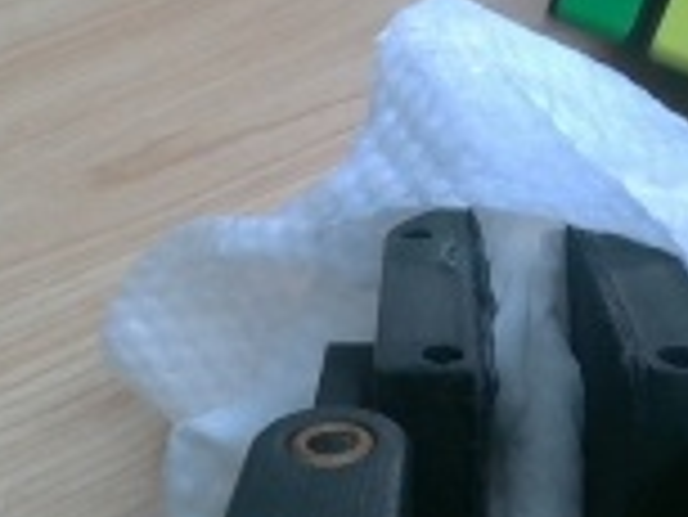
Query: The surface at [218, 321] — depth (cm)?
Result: It's about 13.1cm away.
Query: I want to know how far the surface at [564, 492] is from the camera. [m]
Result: 0.087m or so.
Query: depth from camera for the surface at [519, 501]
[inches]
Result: Estimated at 3.4in.
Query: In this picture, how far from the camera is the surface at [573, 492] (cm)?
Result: I'd say 8.7cm.
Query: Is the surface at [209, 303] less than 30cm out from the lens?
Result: Yes.
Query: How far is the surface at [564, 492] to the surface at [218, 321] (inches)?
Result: Looks like 2.3in.
